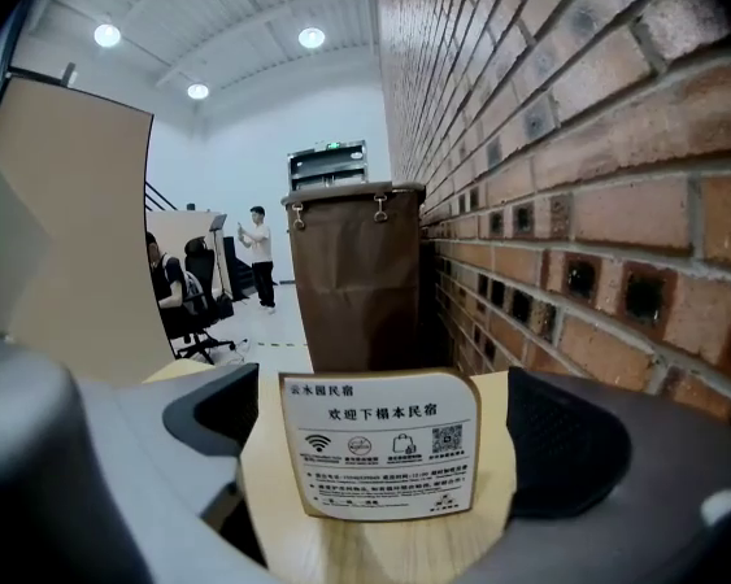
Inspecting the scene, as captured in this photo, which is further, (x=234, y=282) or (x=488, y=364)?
(x=234, y=282)

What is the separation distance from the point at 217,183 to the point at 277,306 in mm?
3848

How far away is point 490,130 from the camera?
0.744 feet

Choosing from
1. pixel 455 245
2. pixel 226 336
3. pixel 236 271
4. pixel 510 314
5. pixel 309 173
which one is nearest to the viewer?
pixel 510 314

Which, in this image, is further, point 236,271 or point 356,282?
point 236,271

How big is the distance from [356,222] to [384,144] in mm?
4088

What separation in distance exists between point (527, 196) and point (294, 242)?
552 millimetres

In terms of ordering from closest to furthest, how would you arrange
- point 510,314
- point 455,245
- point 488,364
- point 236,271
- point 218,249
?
point 510,314 → point 488,364 → point 455,245 → point 218,249 → point 236,271

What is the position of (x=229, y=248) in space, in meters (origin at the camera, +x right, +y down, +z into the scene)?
(-2.496, -0.744, 3.147)

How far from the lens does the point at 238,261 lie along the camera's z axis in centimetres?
354.2

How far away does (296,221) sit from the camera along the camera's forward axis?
500 millimetres

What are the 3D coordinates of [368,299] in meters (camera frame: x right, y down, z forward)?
(0.007, 0.019, 0.520)

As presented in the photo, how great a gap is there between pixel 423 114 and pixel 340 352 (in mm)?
944

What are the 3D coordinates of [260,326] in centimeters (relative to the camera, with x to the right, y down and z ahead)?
(-127.9, 43.2, 225.1)

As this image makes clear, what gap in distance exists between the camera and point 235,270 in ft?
10.80

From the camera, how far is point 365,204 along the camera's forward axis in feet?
1.53

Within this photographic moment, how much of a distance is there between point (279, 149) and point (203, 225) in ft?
7.94

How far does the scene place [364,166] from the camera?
3612 mm

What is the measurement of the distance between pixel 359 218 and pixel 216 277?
340.7cm

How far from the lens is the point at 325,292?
0.54 metres

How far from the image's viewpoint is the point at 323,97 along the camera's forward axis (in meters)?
3.12

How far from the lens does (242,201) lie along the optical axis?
3976 millimetres
